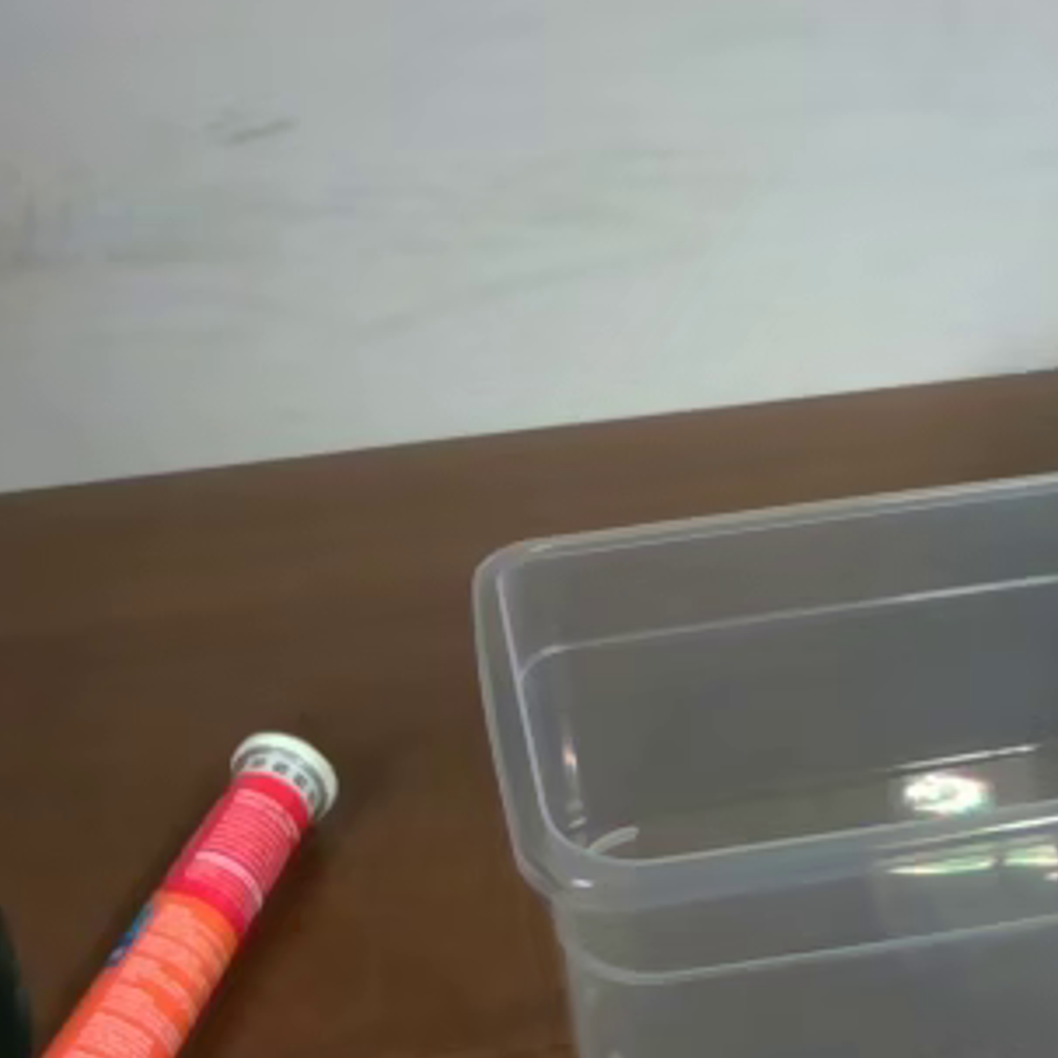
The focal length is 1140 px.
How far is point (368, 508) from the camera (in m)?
0.566
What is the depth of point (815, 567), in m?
0.328
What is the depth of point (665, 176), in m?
0.591
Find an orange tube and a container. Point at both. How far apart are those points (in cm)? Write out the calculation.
Orange tube: at (109, 1056), depth ≈ 26.4 cm
Container: at (895, 724), depth ≈ 36.1 cm
Difference in the image plane ≈ 22.0 cm
Depth difference = 36.1 - 26.4 = 9.7 cm
Distance = √(difference in the image plane² + depth difference²) = √(22.0² + 9.7²) = 24.0 cm
